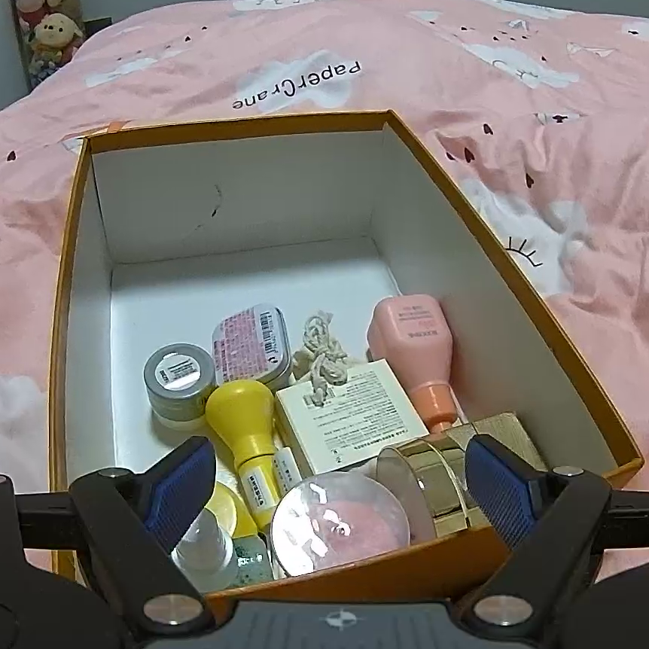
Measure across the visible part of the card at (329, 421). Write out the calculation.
Physical size ≈ 7.0 cm
Edges: (287, 440), (402, 390)
Size in pixels = √((402 - 287)² + (440 - 390)²) = 125 px
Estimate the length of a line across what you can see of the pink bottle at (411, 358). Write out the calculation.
Physical size ≈ 6.9 cm
Edges: (407, 295), (415, 408)
Size in pixels = √((415 - 407)² + (408 - 295)²) = 113 px
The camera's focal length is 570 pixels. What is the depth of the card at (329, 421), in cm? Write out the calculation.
Distance = focal length × physical size / size in pixels = 570 × 7.0 / 125 = 31.9 cm
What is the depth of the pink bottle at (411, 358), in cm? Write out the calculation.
Distance = focal length × physical size / size in pixels = 570 × 6.9 / 113 = 34.8 cm
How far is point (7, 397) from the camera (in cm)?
26.7
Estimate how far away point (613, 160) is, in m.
0.45
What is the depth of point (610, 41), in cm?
98.5
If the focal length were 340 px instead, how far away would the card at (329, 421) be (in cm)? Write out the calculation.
Distance = focal length × physical size / size in pixels = 340 × 7.0 / 125 = 19.0 cm
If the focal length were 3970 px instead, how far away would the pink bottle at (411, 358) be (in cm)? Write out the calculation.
Distance = focal length × physical size / size in pixels = 3970 × 6.9 / 113 = 242.4 cm
